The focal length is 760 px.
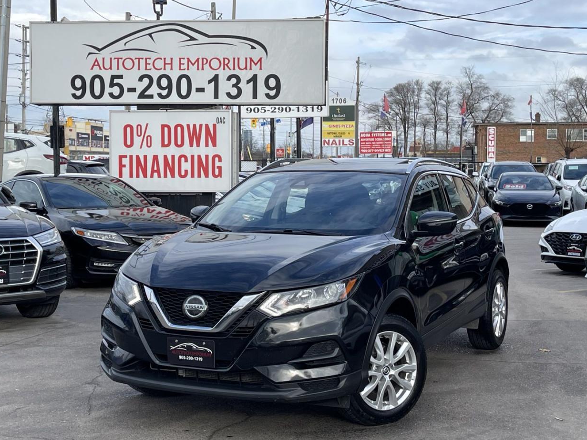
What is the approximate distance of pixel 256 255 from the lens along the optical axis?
4.56m

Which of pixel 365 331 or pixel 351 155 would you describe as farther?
pixel 351 155

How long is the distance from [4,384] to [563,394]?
4.06 m

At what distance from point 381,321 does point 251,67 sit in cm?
1323

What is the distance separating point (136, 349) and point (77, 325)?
3727 mm

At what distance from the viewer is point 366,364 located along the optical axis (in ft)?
14.2

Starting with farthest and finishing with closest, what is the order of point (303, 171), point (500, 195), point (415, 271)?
1. point (500, 195)
2. point (303, 171)
3. point (415, 271)

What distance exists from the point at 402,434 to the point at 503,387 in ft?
4.57

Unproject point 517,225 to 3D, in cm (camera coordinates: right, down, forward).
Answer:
(664, 17, 2244)

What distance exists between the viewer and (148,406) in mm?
5052

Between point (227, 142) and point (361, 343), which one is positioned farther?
point (227, 142)

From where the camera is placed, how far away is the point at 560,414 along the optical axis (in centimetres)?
492

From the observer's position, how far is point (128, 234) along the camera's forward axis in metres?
10.1

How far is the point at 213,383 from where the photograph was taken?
13.9 feet

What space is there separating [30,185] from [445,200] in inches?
279

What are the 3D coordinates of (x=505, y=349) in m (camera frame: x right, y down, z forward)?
(1.93, 1.18, 6.87)

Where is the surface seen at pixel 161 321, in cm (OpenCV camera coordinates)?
(-75, 58, 432)

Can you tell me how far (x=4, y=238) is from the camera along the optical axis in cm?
736

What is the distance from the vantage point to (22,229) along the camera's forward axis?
762cm

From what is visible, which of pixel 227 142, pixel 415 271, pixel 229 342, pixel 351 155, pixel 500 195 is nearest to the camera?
pixel 229 342

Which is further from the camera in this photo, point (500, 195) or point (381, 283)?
point (500, 195)

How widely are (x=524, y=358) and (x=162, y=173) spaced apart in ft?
37.9

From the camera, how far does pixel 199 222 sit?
19.2 ft
